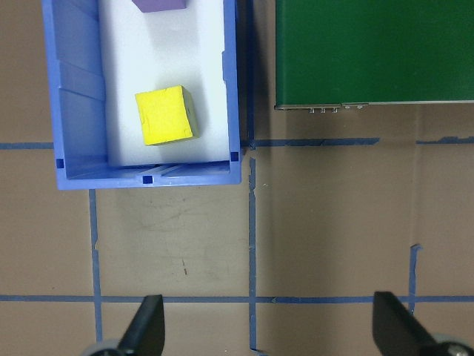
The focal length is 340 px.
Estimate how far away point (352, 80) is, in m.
0.41
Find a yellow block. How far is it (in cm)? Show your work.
Position in the image: (167, 109)
Edges: (162, 90), (172, 141)
Span in the image = √((172 - 162)² + (141 - 90)²) = 52 px
Real span ≈ 6.2 cm
Distance = focal length · real span / span in the image = 340 · 6.2 / 52 = 40.5 cm
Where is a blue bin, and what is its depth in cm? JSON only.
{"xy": [71, 20], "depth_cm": 39.8}
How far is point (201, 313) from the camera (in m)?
0.53
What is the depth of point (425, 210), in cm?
49.9
